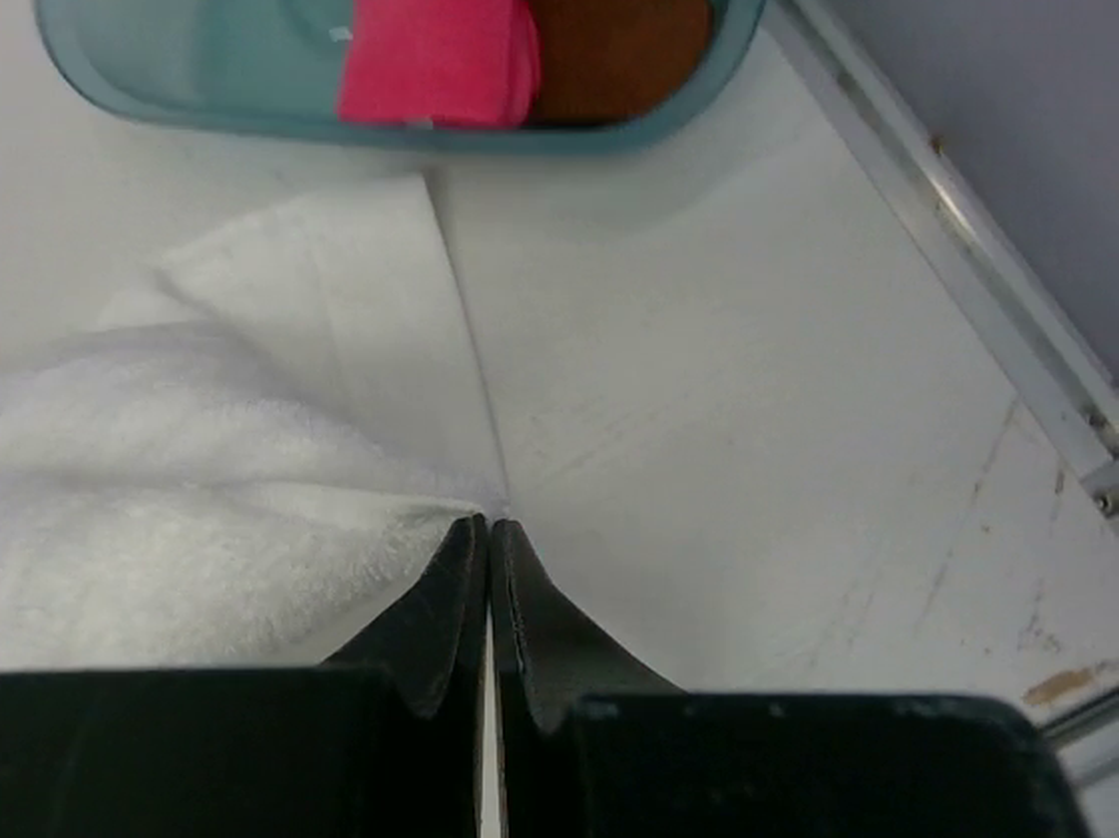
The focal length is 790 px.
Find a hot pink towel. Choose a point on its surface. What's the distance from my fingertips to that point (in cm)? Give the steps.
Where the fingertips would meet: pixel (489, 540), depth ~ 14.9 cm
Hot pink towel: pixel (443, 52), depth ~ 34.3 cm
Ahead = object depth - fingertip depth = 34.3 - 14.9 = 19.4 cm
Right of the fingertips ~ -2.2 cm
Down from the fingertips ~ -19.0 cm
Straight-line distance = sqrt(ahead**2 + right**2 + down**2) = sqrt(19.4**2 + (-2.2)**2 + (-19.0)**2) = 27.2 cm
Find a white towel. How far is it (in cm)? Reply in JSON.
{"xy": [302, 318], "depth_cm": 43.0}
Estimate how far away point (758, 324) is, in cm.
38.8
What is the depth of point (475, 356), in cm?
41.1
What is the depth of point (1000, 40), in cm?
34.9
